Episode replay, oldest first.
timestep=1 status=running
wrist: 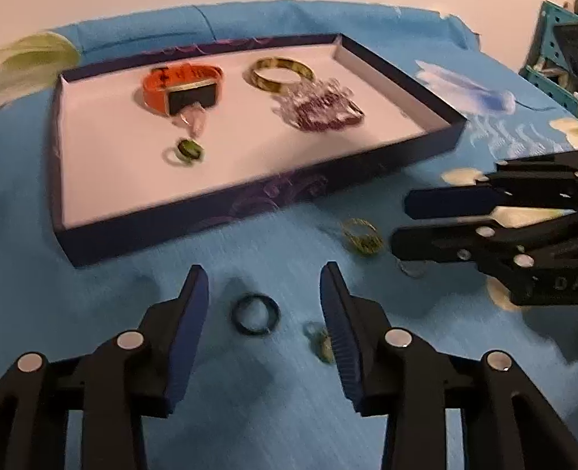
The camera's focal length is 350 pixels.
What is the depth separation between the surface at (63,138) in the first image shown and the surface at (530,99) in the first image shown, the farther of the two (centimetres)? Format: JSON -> {"estimate_cm": 18.9}
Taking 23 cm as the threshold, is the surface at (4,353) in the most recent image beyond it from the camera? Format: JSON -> {"estimate": false}
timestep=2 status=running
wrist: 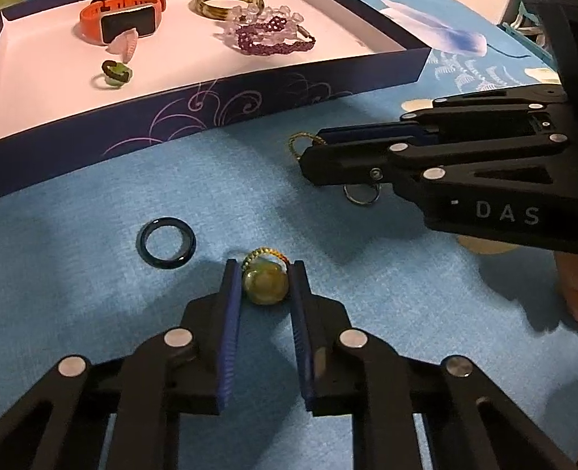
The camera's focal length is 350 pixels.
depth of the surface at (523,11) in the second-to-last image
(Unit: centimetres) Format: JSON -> {"estimate_cm": 61.0}
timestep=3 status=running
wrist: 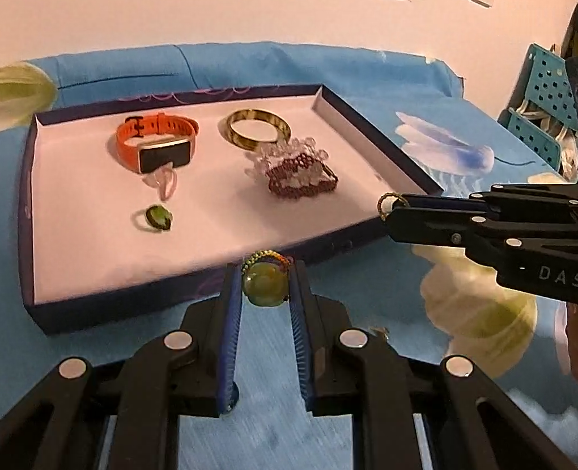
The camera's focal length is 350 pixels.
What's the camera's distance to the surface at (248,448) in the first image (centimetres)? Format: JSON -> {"estimate_cm": 12.1}
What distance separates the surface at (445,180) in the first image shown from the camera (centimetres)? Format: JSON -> {"estimate_cm": 24.4}
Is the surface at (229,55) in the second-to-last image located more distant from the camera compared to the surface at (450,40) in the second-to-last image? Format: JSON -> {"estimate": false}
